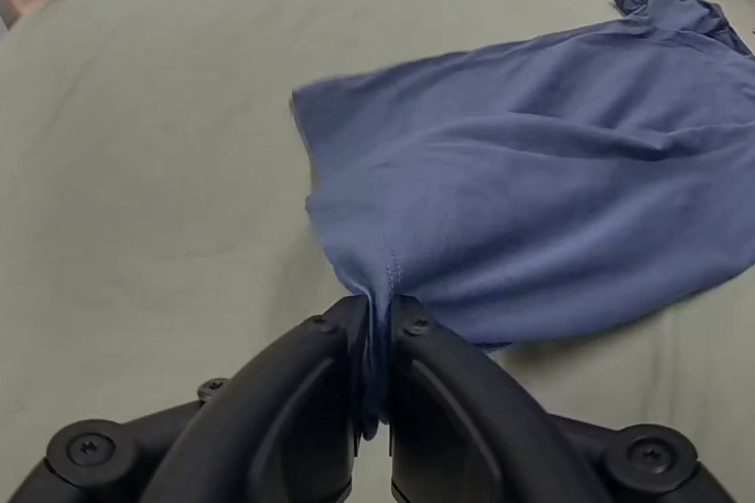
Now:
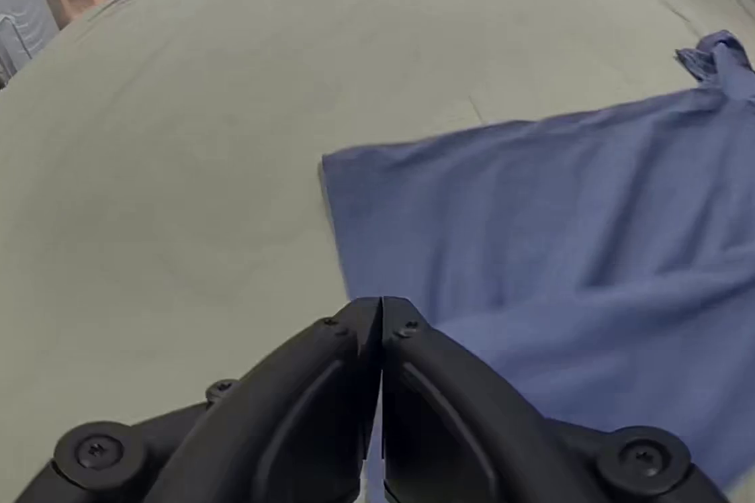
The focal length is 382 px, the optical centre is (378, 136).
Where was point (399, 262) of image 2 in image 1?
[320, 254]
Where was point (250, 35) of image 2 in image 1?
[185, 28]
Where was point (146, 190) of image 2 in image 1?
[97, 199]
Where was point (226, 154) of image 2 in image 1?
[165, 157]
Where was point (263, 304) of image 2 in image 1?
[205, 299]
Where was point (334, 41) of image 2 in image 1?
[264, 29]
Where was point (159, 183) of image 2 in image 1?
[107, 191]
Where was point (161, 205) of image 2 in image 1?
[111, 213]
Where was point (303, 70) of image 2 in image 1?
[234, 63]
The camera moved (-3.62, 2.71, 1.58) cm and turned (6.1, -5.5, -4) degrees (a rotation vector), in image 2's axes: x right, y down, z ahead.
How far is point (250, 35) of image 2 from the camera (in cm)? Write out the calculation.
Same point in image 1: (185, 28)
Lens distortion: too large to triangulate
Depth by eye ≈ 51.8 cm
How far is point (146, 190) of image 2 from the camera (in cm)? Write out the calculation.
Same point in image 1: (97, 199)
Lens distortion: too large to triangulate
Depth by eye ≈ 29.9 cm
